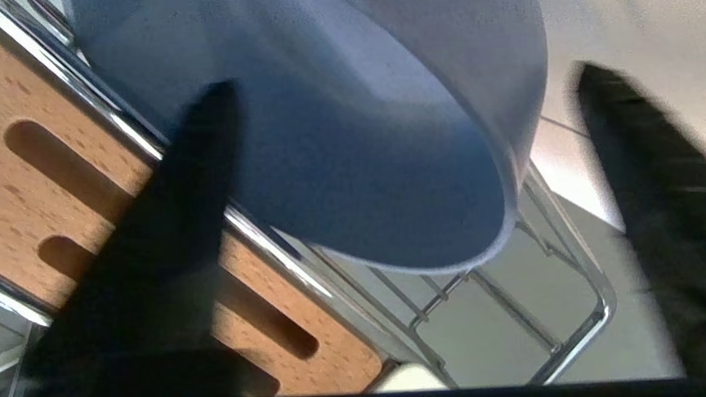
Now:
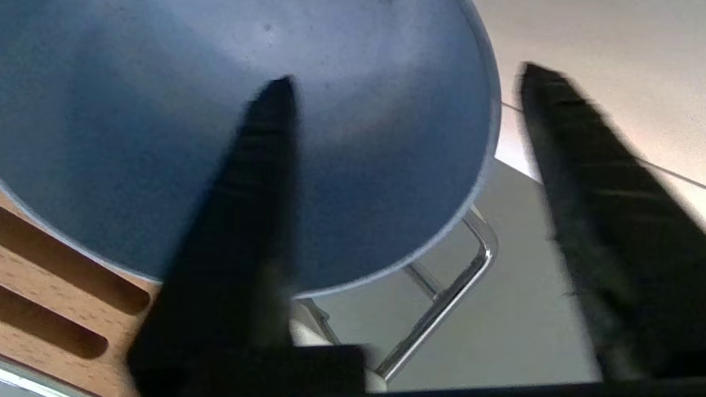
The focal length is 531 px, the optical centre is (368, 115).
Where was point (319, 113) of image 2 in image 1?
[417, 118]
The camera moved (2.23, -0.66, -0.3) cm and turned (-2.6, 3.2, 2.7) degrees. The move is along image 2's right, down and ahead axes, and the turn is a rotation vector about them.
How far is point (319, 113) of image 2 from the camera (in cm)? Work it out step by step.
Same point in image 1: (417, 118)
Lens distortion: small
Corrected for the turn = (417, 118) rotated by (2.6, -3.2, -2.7) degrees = (387, 92)
Disparity in x = 387 − 319 = 68 px
Pixels from centre = 387 − 368 = 19 px
Depth = (focal length × move right − pixels from centre × move ahead) ÷ disparity = (531 × 2.23 − 19 × (-0.3)) ÷ 68 = (1184.13 − (-5.7)) ÷ 68 = 1189.83 ÷ 68 = 17.5 cm
